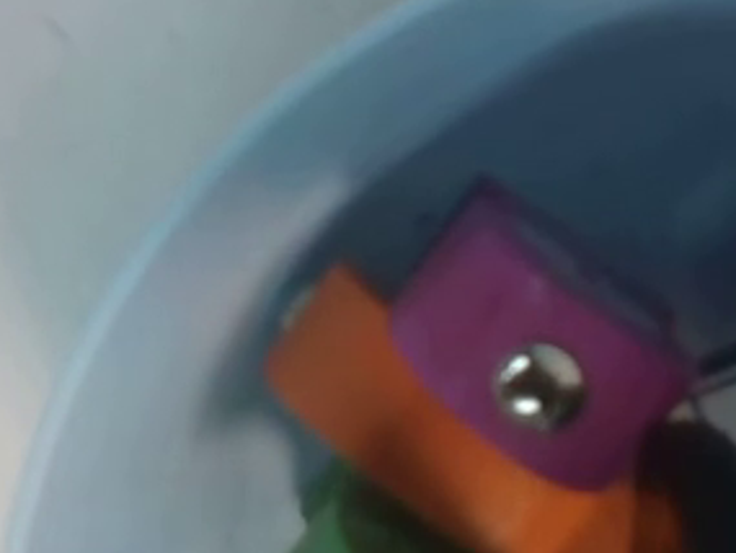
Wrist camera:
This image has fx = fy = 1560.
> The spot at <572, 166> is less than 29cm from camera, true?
yes
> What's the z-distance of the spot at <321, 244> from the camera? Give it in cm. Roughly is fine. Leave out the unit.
14
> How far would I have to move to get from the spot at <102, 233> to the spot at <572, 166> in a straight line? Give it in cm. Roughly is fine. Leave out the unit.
5
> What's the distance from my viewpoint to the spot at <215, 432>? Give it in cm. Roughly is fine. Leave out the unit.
14
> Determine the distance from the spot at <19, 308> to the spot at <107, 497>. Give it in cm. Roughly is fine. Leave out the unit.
4
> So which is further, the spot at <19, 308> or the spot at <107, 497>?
spot at <19, 308>
